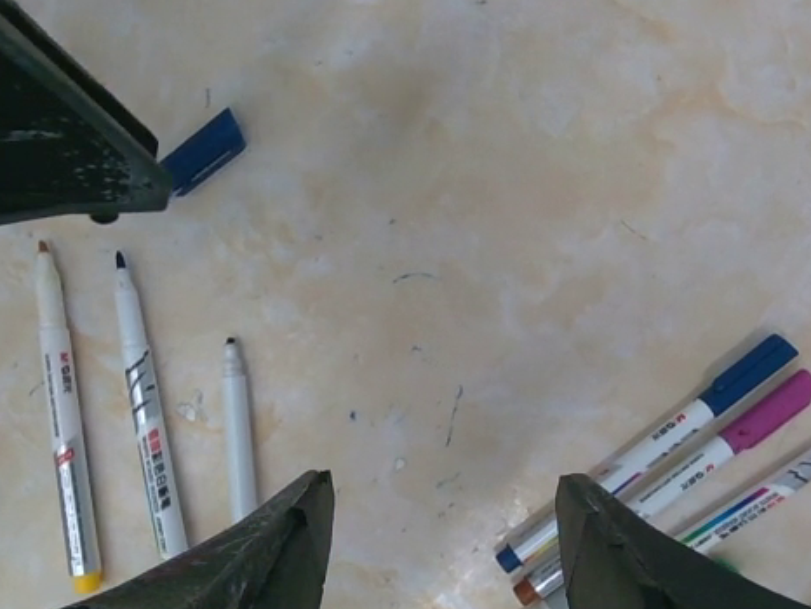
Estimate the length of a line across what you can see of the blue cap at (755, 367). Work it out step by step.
Actual size ≈ 3.9 cm
Edge pixels: (709, 405), (788, 342)
Apparent size = √((788 - 709)² + (405 - 342)²) = 101 px
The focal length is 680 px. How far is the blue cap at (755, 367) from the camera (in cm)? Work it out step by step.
Depth = focal length × actual size / apparent size = 680 × 3.9 / 101 = 26.3 cm
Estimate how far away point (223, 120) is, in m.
0.248
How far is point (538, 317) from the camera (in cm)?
26.6
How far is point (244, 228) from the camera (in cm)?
26.0
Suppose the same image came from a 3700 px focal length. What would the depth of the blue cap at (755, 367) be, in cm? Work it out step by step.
Depth = focal length × actual size / apparent size = 3700 × 3.9 / 101 = 142.9 cm
